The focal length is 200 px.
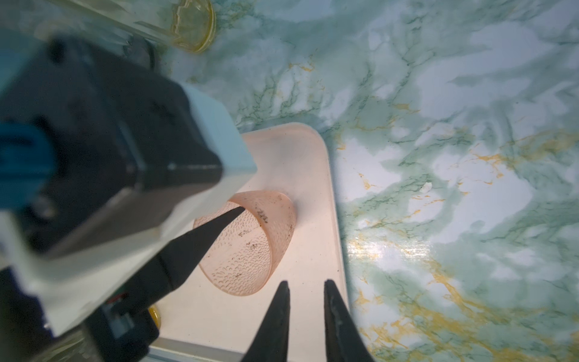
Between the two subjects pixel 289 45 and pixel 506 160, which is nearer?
pixel 506 160

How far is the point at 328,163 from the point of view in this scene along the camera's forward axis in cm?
18.9

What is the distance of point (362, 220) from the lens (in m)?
0.201

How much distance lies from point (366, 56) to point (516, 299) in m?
0.233

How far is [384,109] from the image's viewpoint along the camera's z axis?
7.20 inches

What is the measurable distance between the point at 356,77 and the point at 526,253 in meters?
0.197

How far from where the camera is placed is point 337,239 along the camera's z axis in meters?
0.196

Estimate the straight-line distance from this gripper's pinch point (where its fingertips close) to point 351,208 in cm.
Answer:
12.0

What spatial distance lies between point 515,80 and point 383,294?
204 mm

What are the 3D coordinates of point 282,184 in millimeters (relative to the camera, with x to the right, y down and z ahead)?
(-25, 8, 219)

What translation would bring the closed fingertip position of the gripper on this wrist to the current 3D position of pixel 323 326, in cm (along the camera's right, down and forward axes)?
(2.1, 10.8, 13.3)

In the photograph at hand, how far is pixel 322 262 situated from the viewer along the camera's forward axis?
0.217m

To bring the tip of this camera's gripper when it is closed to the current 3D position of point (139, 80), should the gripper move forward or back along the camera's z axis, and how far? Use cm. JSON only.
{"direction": "back", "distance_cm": 4.7}

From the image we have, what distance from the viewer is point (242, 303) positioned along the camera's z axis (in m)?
0.261

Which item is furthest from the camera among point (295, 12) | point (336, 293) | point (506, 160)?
point (295, 12)

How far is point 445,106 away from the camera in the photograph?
16.9 centimetres

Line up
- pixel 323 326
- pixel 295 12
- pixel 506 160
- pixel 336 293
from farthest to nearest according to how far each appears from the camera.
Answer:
pixel 323 326 → pixel 295 12 → pixel 506 160 → pixel 336 293

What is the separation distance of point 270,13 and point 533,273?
12.61 inches

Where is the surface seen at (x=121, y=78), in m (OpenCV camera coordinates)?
(-0.040, -0.020, 0.043)

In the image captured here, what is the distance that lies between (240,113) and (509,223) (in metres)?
0.268

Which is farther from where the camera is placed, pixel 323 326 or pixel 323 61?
pixel 323 326

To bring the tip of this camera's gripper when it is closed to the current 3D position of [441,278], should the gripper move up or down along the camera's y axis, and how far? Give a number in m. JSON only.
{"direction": "down", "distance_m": 0.038}

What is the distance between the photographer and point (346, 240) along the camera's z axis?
8.21 inches

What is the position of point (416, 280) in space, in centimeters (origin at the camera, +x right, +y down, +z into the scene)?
(10.5, 9.3, 19.3)

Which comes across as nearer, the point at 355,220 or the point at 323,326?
the point at 355,220

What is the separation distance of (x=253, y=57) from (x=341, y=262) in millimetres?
217

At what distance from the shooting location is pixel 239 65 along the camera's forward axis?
0.725 feet
